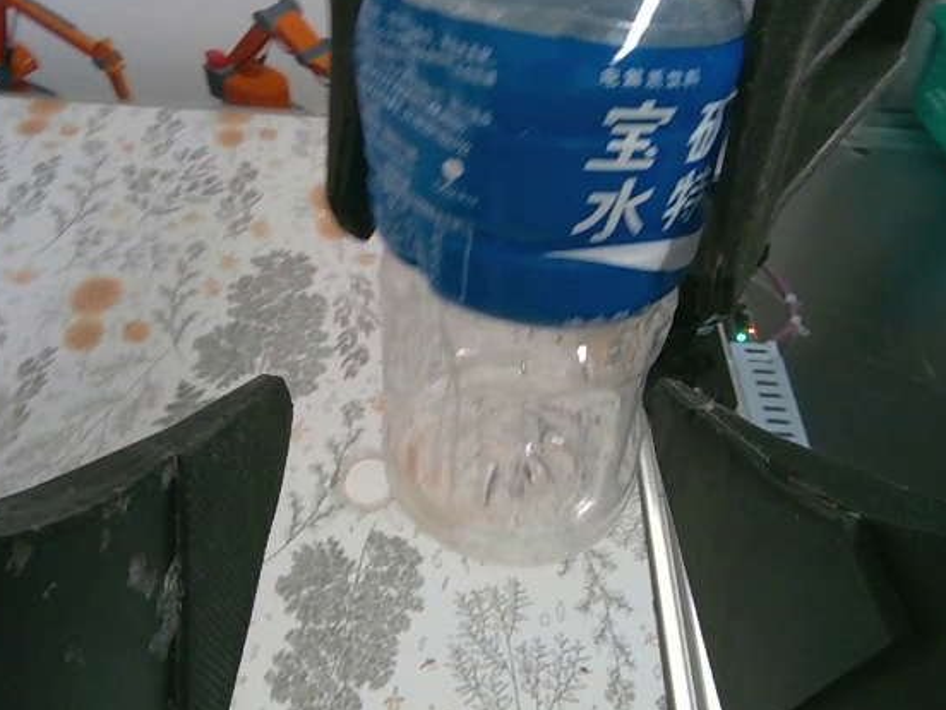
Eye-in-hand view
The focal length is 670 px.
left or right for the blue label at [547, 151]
Right.
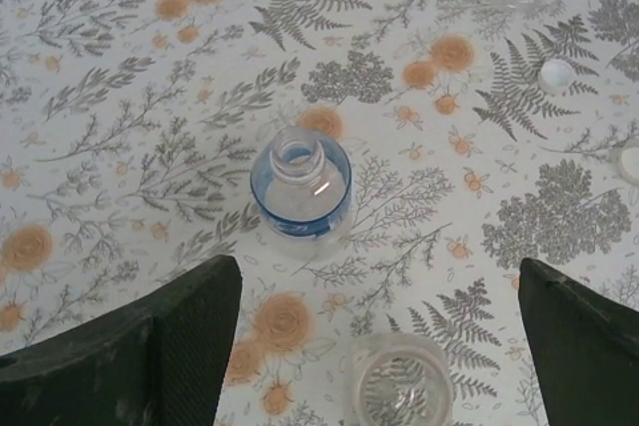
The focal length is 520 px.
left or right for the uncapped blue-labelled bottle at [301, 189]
Left.
